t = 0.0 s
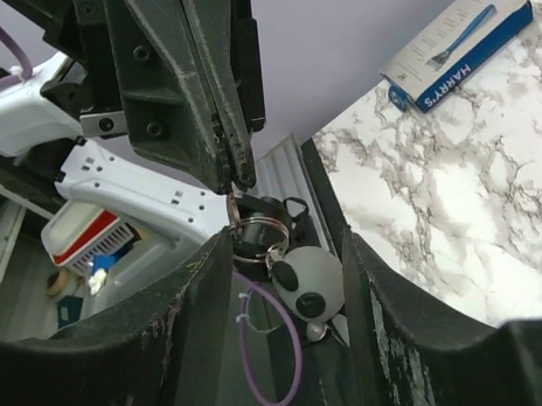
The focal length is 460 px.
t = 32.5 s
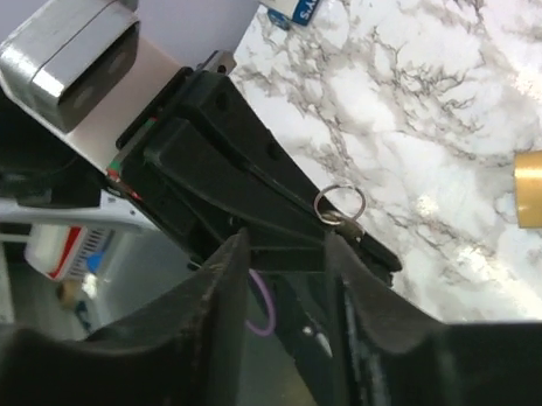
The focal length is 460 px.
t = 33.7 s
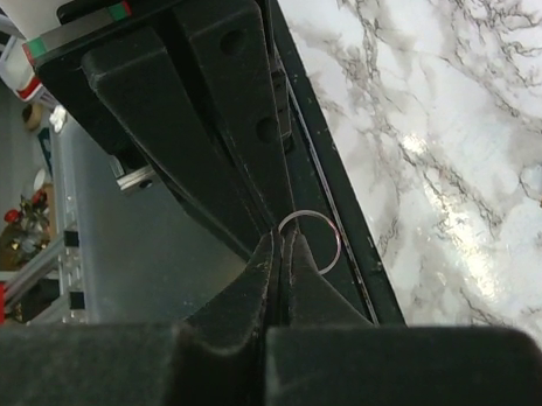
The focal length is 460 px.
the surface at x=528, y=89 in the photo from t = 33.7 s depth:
371 millimeters
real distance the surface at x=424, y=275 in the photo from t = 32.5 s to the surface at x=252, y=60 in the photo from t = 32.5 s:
442 millimeters
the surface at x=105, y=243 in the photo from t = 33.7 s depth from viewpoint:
791 millimeters
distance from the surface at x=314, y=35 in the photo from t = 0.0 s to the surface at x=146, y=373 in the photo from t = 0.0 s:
689 millimeters
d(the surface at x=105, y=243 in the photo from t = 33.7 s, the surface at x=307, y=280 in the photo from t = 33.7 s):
748 millimeters
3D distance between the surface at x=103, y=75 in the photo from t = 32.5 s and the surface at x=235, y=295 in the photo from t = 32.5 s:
98 millimeters
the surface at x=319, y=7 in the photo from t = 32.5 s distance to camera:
621 millimeters
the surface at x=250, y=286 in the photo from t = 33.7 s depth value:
99 millimeters
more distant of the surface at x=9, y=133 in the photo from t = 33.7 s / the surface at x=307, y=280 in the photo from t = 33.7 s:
the surface at x=9, y=133 in the photo from t = 33.7 s
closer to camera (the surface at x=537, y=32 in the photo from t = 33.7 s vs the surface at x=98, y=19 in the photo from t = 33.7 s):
the surface at x=98, y=19 in the photo from t = 33.7 s
